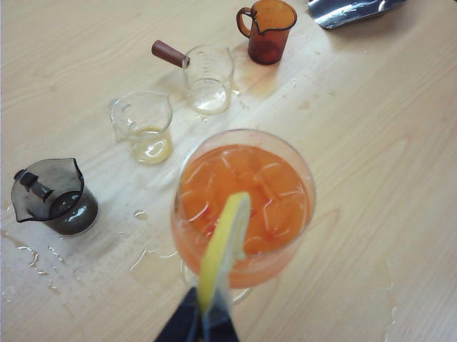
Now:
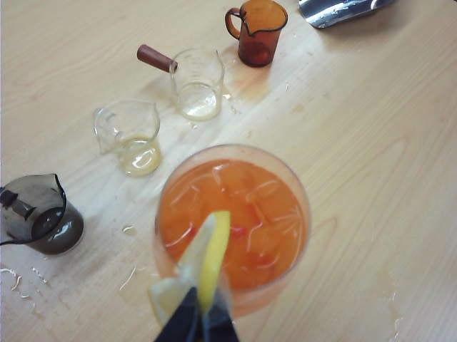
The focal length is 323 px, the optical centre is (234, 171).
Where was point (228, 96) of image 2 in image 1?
[237, 92]
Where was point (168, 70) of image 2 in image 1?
[180, 65]
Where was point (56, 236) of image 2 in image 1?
[71, 217]
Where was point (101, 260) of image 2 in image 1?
[114, 241]
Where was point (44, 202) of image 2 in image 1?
[61, 186]
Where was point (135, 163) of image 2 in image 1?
[147, 152]
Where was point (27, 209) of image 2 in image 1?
[45, 191]
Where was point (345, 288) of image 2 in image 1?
[345, 277]
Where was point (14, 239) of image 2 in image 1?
[33, 216]
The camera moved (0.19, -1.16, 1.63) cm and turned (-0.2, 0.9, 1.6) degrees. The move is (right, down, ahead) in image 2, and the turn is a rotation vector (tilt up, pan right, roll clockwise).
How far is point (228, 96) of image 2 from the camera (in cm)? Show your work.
In image 1: (237, 92)
Lens distortion: small
With the camera's turn undone = (237, 92) rotated by (0.2, -0.9, -1.6) degrees = (230, 91)
Disparity in y = 91 - 96 = -5 px, too small to triangulate
Depth by eye ≈ 41.2 cm
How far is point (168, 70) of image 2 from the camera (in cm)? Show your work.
In image 1: (180, 65)
Lens distortion: small
With the camera's turn undone = (180, 65) rotated by (0.2, -0.9, -1.6) degrees = (172, 65)
Disparity in y = 65 - 70 = -5 px, too small to triangulate
Depth by eye ≈ 37.4 cm
